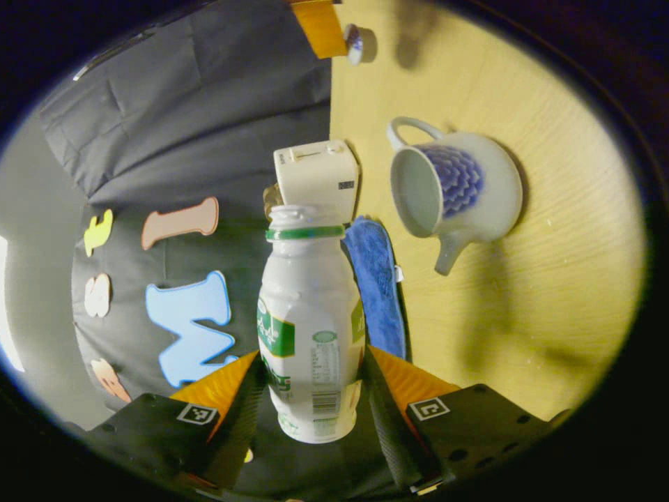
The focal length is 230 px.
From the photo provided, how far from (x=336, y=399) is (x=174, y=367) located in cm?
66.1

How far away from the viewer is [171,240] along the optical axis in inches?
22.47

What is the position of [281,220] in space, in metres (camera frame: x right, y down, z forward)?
(-0.023, -0.015, 0.095)

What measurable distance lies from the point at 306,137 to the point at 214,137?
1.168 feet

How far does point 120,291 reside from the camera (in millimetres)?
513

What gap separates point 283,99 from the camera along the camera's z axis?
573 mm

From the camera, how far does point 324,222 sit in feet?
0.32

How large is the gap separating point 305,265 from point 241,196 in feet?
2.02

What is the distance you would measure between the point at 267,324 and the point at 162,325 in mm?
657

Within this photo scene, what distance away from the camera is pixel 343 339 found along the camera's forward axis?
0.09m

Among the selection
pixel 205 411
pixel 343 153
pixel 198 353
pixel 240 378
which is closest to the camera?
pixel 205 411

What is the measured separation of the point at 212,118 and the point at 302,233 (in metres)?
0.82

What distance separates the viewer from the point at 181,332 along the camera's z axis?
1.584 ft

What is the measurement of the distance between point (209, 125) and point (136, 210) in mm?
476

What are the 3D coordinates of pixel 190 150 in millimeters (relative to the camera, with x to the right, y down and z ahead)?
(-547, -454, 655)

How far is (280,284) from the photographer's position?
9.3 centimetres

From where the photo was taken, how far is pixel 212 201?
2.010ft

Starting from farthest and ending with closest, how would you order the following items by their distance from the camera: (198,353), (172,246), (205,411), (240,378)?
(172,246) → (198,353) → (240,378) → (205,411)

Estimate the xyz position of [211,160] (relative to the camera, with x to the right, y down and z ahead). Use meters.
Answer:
(-0.437, -0.380, 0.660)

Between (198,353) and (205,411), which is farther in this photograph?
(198,353)

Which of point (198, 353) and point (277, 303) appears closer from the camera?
point (277, 303)

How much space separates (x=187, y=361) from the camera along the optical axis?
45.8cm

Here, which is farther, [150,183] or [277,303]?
[150,183]
